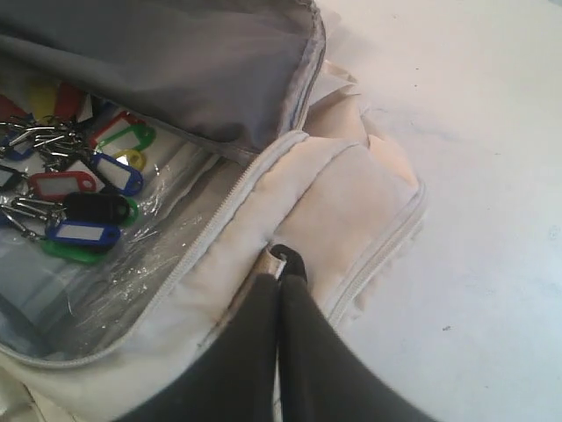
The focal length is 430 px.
Q: How far from the camera would you say the spot at pixel column 31, row 118 is in m? Tell me briefly.
A: Depth: 0.327 m.
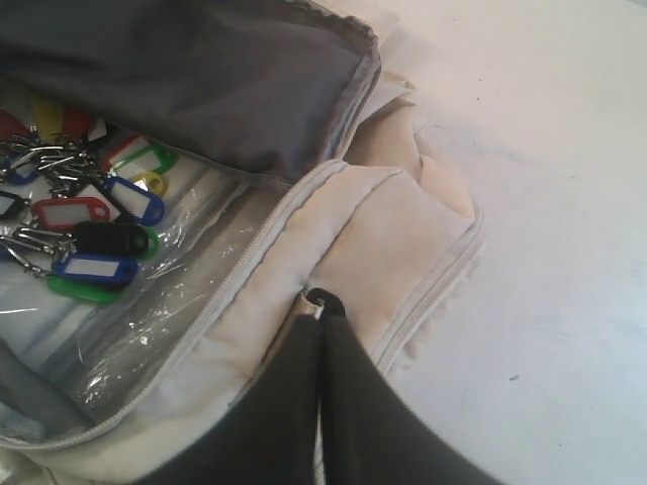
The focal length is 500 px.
Q: How far from the camera would you say the spot at pixel column 638, row 42 is in m? Tell me briefly.
A: Depth: 0.490 m.
